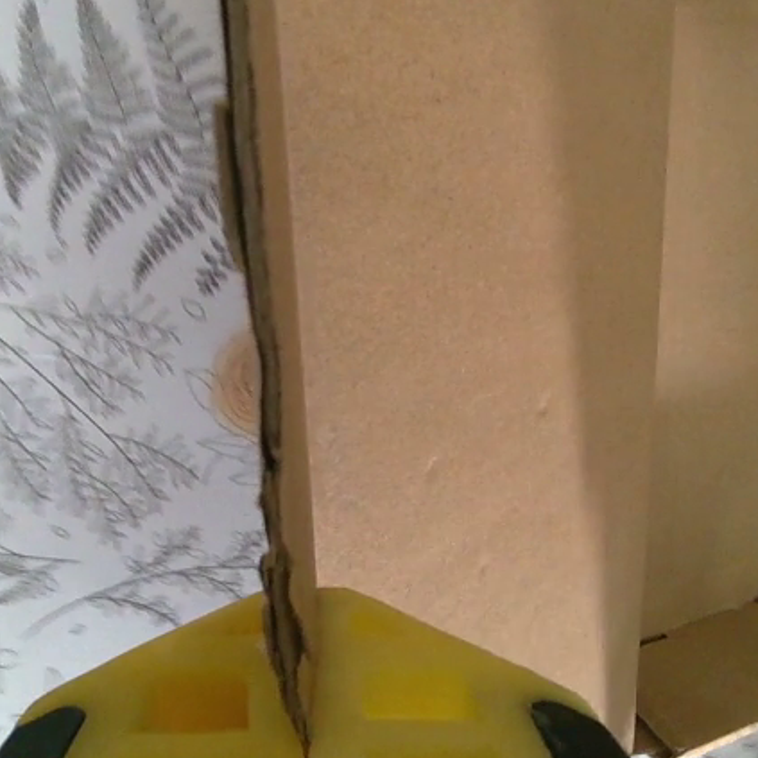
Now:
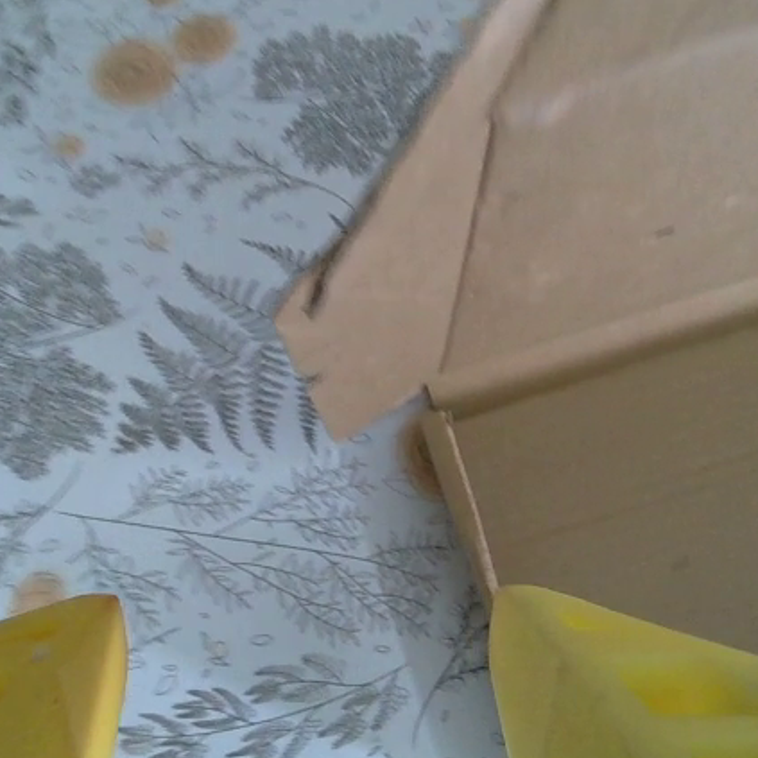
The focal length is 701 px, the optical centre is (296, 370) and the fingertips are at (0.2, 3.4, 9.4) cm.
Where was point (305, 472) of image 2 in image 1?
[109, 303]
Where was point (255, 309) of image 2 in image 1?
[186, 83]
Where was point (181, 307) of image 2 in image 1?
[102, 10]
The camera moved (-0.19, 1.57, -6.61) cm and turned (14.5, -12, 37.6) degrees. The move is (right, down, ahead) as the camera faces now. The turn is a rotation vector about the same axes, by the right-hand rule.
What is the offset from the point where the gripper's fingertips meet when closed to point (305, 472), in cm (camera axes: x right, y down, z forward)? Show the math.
Same point in image 1: (109, 303)
Lens distortion: small
Without the rotation = (109, 303) rotated by (-14.5, 12, -37.6) degrees = (303, 550)
Parallax in y = 550 - 472 = 78 px
Pixels from centre = 550 - 370 = 180 px
Depth = (focal length × move down - pixels from centre × move ahead) / parallax = (701 × 1.57 - 180 × (-6.61)) / 78 = (1100.57 - (-1189.8)) / 78 = 2290.37 / 78 = 29.4 cm
Right of the camera = (x - centre x) × depth / focal length = (305 - 296) × 29.4 / 701 = 0.4 cm
Down from the camera = (y - centre y) × depth / focal length = (472 - 370) × 29.4 / 701 = 4.3 cm
Offset = (right, down, depth) - fingertips = (0.4, 4.3, 29.4) - (0.2, 3.4, 9.4) = (0.2, 0.9, 20.0) cm
Between the fingers? no
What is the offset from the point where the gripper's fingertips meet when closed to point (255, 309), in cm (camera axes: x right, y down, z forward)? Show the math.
Same point in image 1: (186, 83)
Lens distortion: small
Without the rotation = (186, 83) rotated by (-14.5, 12, -37.6) degrees = (241, 338)
Parallax in y = 338 - 309 = 29 px
Pixels from centre = 338 - 370 = -32 px
Depth = (focal length × move down - pixels from centre × move ahead) / parallax = (701 × 1.57 - (-32) × (-6.61)) / 29 = (1100.57 - 211.52) / 29 = 889.05 / 29 = 30.7 cm
Right of the camera = (x - centre x) × depth / focal length = (255 - 296) × 30.7 / 701 = -1.8 cm
Down from the camera = (y - centre y) × depth / focal length = (309 - 370) × 30.7 / 701 = -2.7 cm
Offset = (right, down, depth) - fingertips = (-1.8, -2.7, 30.7) - (0.2, 3.4, 9.4) = (-2.0, -6.1, 21.3) cm
Between the fingers? no
